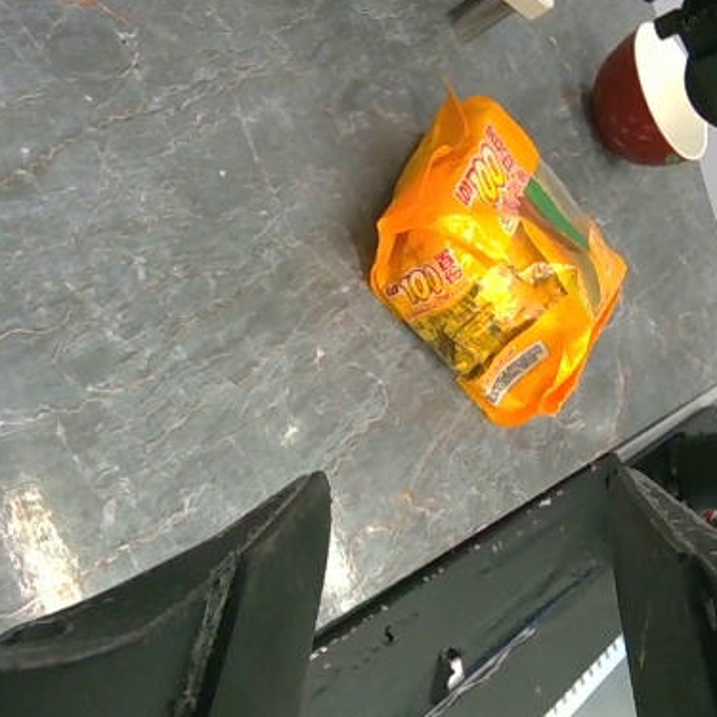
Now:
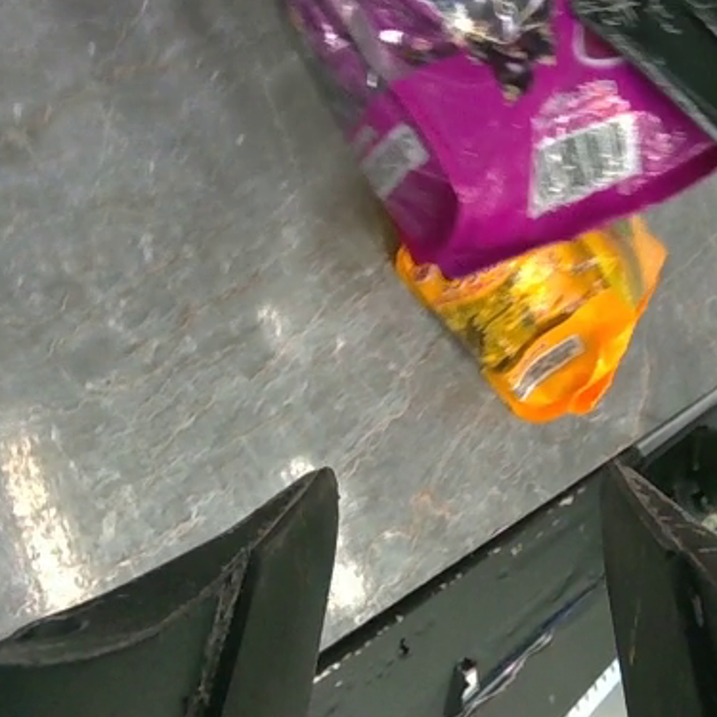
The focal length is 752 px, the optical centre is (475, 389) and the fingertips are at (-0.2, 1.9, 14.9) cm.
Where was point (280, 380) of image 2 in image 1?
[264, 386]
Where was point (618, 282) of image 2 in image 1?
[575, 289]
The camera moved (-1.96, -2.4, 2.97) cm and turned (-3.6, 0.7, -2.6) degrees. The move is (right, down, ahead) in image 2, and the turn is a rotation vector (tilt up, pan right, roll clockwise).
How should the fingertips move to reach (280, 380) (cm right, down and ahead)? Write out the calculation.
In image 1: (264, 386)
Lens distortion: small
With the camera's turn undone = (264, 386) rotated by (3.6, -0.7, 2.6) degrees = (255, 329)
Shift in y = 329 - 380 = -51 px
Pixels from centre = 329 - 389 = -60 px
Depth = (focal length * move down - pixels from centre * move ahead) / shift = (752 * (-2.4) - (-60) * 2.97) / (-51) = (-1804.8 - (-178.2)) / (-51) = -1626.6 / (-51) = 31.9 cm
Right of the camera = (x - centre x) * depth / focal length = (280 - 475) * 31.9 / 752 = -8.3 cm
Down from the camera = (y - centre y) * depth / focal length = (380 - 389) * 31.9 / 752 = -0.4 cm
Offset = (right, down, depth) - fingertips = (-8.3, -0.4, 31.9) - (-0.2, 1.9, 14.9) = (-8.1, -2.3, 17.0) cm
Would closing now pinch that exact spot? no
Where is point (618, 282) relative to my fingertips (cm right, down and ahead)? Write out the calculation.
In image 1: (575, 289)
Lens distortion: small
With the camera's turn undone = (575, 289) rotated by (3.6, -0.7, 2.6) degrees = (572, 245)
Shift in x = 572 - 618 = -46 px
Pixels from centre = 572 - 475 = 97 px
Depth = (focal length * move right - pixels from centre * move ahead) / shift = (752 * (-1.96) - 97 * 2.97) / (-46) = (-1473.92 - 288.09) / (-46) = -1762.01 / (-46) = 38.3 cm
Right of the camera = (x - centre x) * depth / focal length = (618 - 475) * 38.3 / 752 = 7.3 cm
Down from the camera = (y - centre y) * depth / focal length = (282 - 389) * 38.3 / 752 = -5.4 cm
Offset = (right, down, depth) - fingertips = (7.3, -5.4, 38.3) - (-0.2, 1.9, 14.9) = (7.5, -7.3, 23.4) cm
Would closing now pinch that exact spot? no
